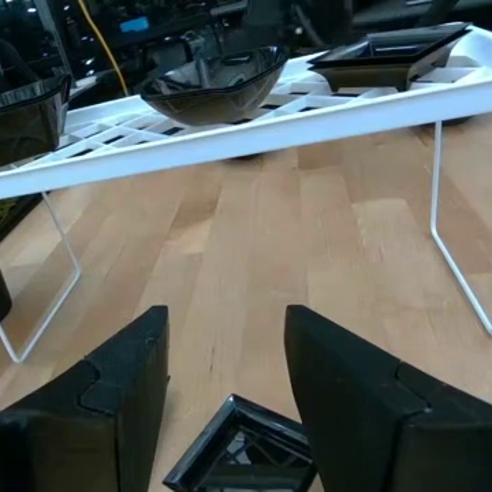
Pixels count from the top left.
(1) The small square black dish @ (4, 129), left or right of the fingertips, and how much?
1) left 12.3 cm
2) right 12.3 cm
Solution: 1
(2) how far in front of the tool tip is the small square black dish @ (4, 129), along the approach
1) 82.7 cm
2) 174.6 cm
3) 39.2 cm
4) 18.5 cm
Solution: 4
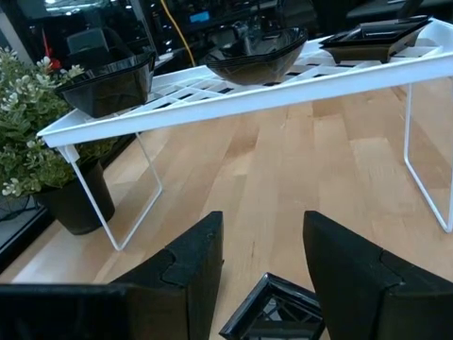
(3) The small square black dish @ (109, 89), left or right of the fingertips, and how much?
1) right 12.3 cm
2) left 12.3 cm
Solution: 2
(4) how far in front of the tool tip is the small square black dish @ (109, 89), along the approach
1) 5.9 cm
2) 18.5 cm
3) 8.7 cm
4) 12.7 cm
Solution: 2
